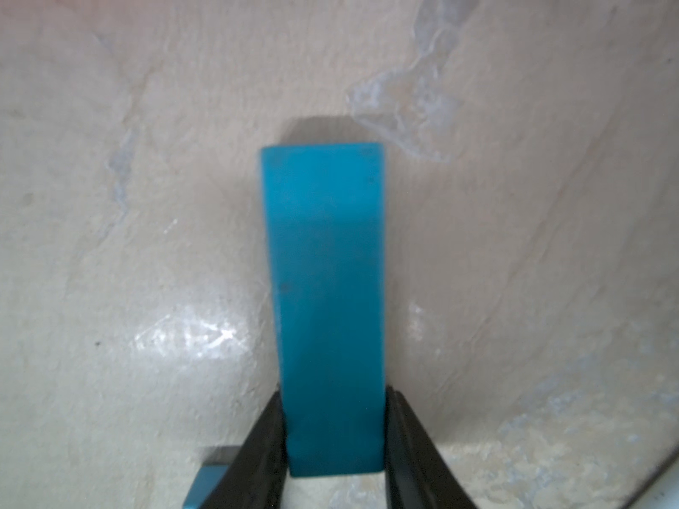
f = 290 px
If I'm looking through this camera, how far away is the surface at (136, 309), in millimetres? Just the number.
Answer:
88
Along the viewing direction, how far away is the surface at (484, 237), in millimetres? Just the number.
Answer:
89
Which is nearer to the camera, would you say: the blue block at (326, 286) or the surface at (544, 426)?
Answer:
blue block at (326, 286)
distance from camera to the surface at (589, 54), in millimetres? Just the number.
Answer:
78
